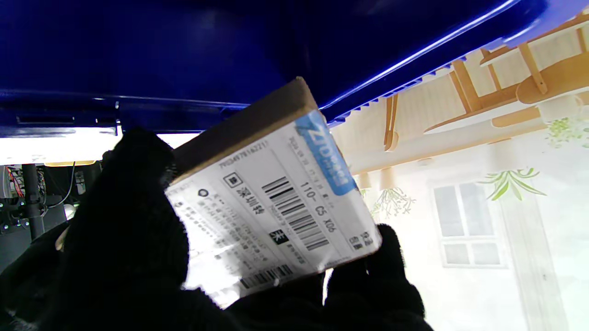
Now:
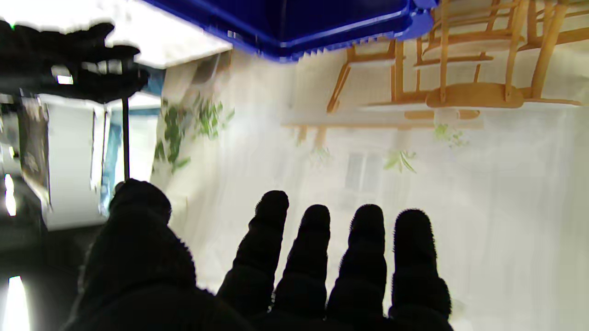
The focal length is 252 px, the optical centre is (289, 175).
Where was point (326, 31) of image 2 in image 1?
[379, 73]
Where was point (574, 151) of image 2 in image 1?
out of view
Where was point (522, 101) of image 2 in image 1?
out of view
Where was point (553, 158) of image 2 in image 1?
out of view
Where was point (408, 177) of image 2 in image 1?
[536, 204]
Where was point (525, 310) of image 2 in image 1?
out of view
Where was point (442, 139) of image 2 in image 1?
[568, 140]
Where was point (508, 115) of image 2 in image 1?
out of view
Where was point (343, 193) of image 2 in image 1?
[444, 243]
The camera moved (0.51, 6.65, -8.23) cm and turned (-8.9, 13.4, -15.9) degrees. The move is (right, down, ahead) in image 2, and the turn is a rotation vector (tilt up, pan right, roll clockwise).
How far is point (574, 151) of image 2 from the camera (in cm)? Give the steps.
Same point in image 1: out of view, so can't triangulate
Estimated depth: about 46.4 cm
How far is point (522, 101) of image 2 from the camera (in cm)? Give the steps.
Same point in image 1: out of view, so can't triangulate
Estimated depth: about 50.2 cm
